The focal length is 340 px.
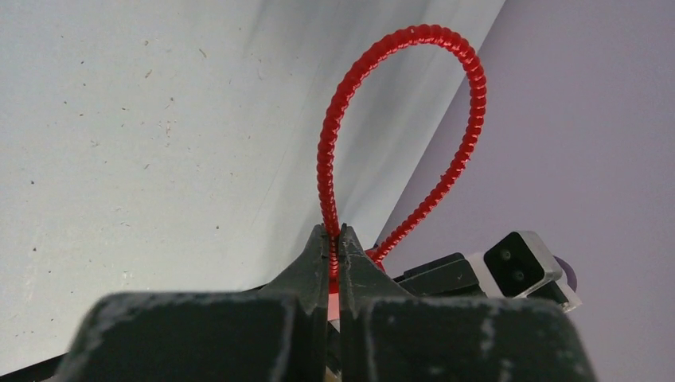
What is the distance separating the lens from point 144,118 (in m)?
0.21

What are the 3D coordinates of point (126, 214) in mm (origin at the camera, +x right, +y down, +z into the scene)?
(-148, 16, 235)

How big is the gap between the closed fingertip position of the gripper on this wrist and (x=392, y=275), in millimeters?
690

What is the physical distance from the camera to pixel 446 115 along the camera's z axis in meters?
0.71

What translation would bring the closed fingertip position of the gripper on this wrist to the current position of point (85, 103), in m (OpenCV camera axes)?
(-0.135, -0.066, 0.032)

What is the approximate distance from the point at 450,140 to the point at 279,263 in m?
0.46

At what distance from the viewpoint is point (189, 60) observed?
21.5cm

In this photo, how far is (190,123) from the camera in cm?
23.9

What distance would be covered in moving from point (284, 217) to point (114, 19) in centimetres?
26.4

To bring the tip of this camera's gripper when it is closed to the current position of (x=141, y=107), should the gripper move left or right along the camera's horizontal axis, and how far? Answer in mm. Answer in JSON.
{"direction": "left", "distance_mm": 119}

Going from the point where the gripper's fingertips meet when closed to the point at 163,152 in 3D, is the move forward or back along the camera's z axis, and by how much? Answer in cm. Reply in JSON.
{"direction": "forward", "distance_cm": 8.4}

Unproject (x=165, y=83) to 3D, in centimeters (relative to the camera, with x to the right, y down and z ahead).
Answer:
(-10.8, -6.6, 21.0)

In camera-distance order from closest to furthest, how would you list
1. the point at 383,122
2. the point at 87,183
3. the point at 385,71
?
1. the point at 87,183
2. the point at 385,71
3. the point at 383,122

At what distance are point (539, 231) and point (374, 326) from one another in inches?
28.68

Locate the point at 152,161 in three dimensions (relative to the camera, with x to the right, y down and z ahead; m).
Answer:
(-0.127, -0.020, 0.231)

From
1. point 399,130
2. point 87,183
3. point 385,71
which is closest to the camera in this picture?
point 87,183

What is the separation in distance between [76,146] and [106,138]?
15mm

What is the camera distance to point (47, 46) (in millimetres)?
158

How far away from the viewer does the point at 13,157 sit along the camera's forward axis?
169 millimetres

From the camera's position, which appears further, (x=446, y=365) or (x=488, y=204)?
(x=488, y=204)

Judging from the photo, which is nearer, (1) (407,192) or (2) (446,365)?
(2) (446,365)

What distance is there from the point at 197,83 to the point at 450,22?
409 mm

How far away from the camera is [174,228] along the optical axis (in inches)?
10.92

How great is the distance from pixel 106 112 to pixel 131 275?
0.14 meters

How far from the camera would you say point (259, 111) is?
0.934ft

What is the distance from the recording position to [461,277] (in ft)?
0.83

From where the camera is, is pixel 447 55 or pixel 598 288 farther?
pixel 598 288
